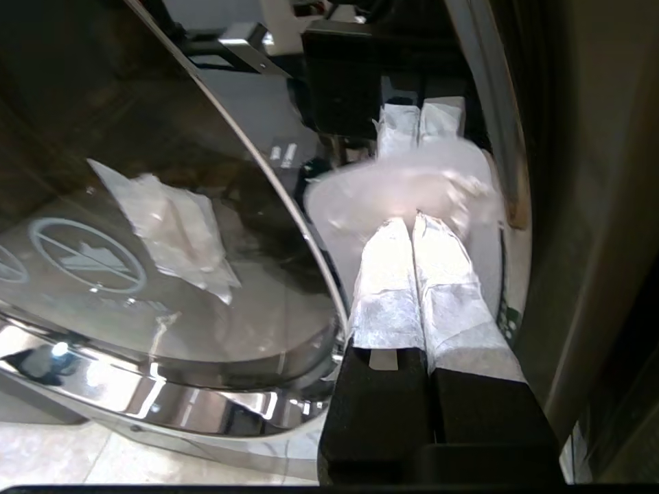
What's the 3D distance the spot at (x=622, y=125) to the spot at (x=573, y=42)?
(1) 0.042 metres
(2) 0.011 metres
(3) 0.022 metres
(4) 0.080 metres
Answer: 1
the camera and the spot at (x=139, y=462) more than 1 metre apart?
(1) Yes
(2) No
Answer: 2
Measure the spot at (x=139, y=462) to the spot at (x=365, y=91), straight line.
(1) 0.803 metres
(2) 1.193 metres
Answer: 1
At what distance from the camera does the spot at (x=334, y=80) appear?
(1) 0.236 metres
(2) 0.639 metres
(3) 0.144 metres
(4) 0.388 metres
Answer: 3
The spot at (x=565, y=353) or the spot at (x=365, y=91): which one is farther away from the camera?
(1) the spot at (x=365, y=91)
(2) the spot at (x=565, y=353)
Answer: 2
I'd like to know which is nearer the camera: the spot at (x=620, y=394) or the spot at (x=622, y=125).
(1) the spot at (x=622, y=125)
(2) the spot at (x=620, y=394)
Answer: 1
distance from camera to the spot at (x=573, y=42)?
(1) 0.012 metres
(2) 0.058 metres
(3) 0.127 metres
(4) 0.027 metres
Answer: 3
